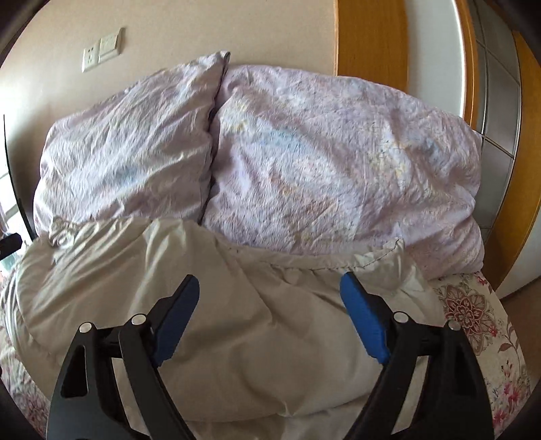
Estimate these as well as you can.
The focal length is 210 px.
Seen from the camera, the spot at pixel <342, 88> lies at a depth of 257 millimetres.
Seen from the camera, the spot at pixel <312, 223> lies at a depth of 278 millimetres.
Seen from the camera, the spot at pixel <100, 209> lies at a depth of 279 millimetres.
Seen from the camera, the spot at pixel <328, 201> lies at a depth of 266 millimetres.
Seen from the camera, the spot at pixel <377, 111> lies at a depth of 246 millimetres.
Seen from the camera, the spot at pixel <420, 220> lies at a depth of 253 millimetres.
